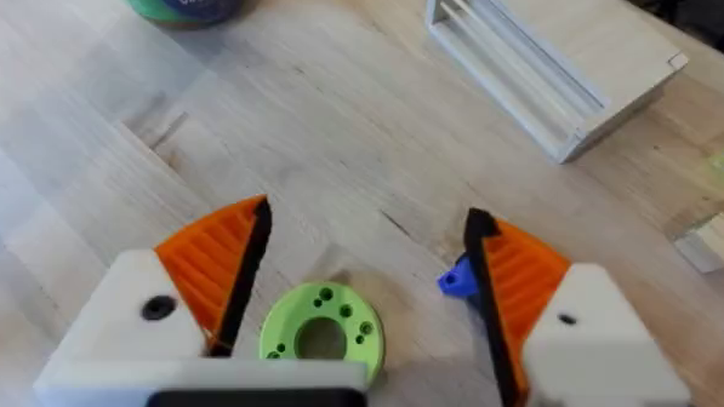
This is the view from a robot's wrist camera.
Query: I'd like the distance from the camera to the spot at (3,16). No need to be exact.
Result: I'd say 18 in.
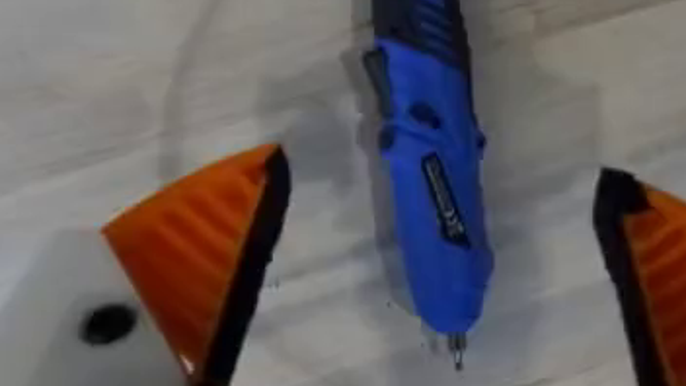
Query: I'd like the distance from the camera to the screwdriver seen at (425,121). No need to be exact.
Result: I'd say 14 in.
